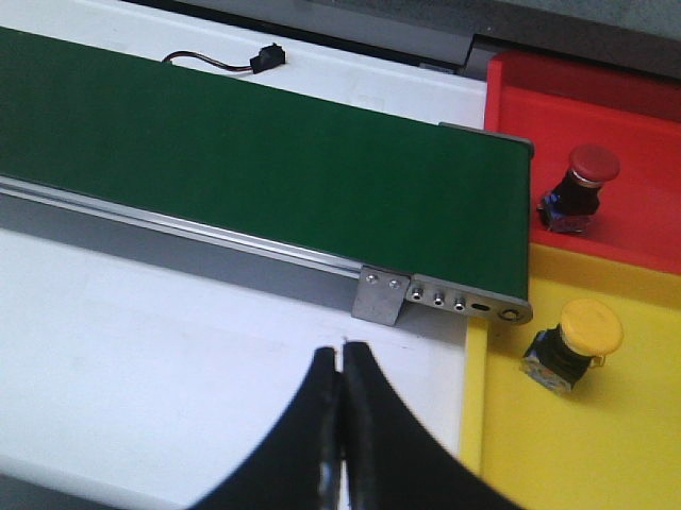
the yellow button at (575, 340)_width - 37 mm
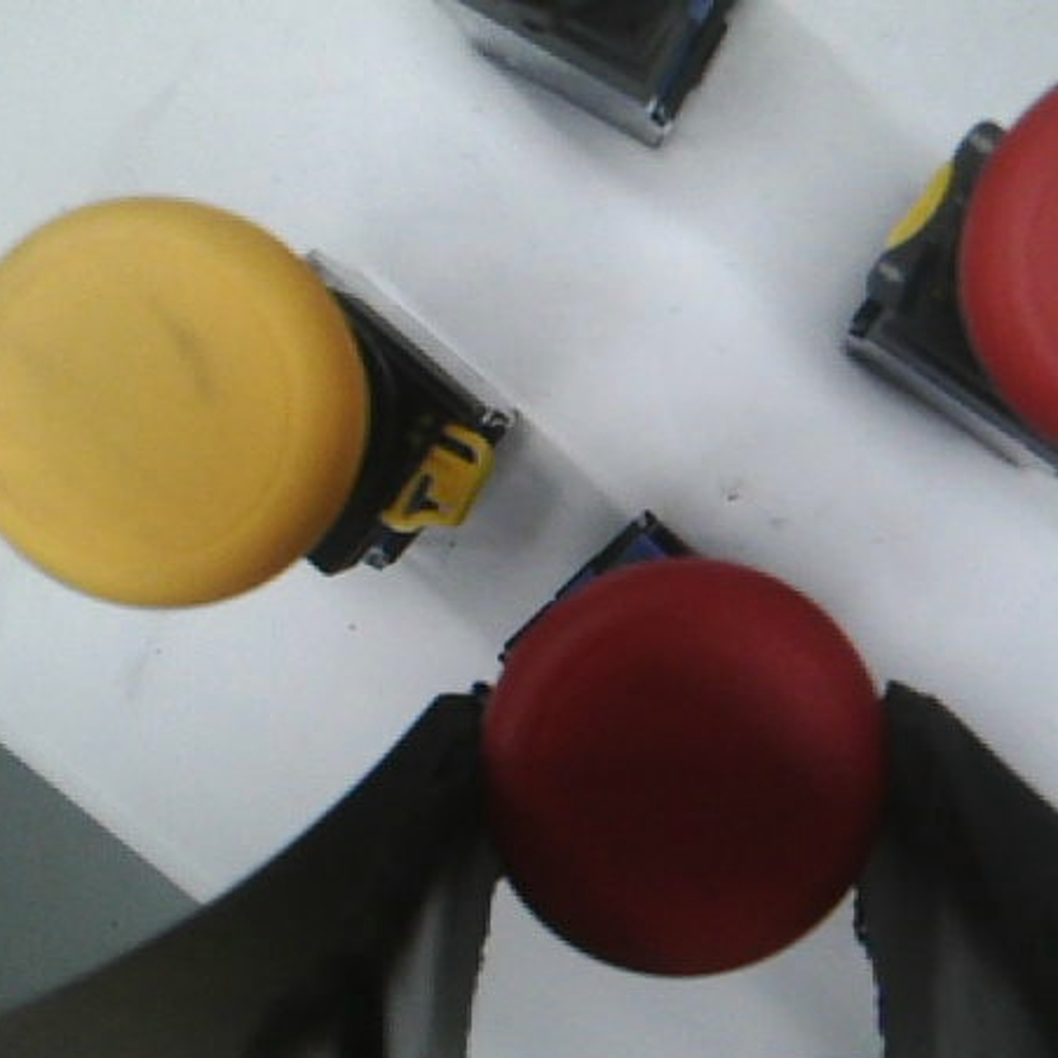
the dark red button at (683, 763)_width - 39 mm
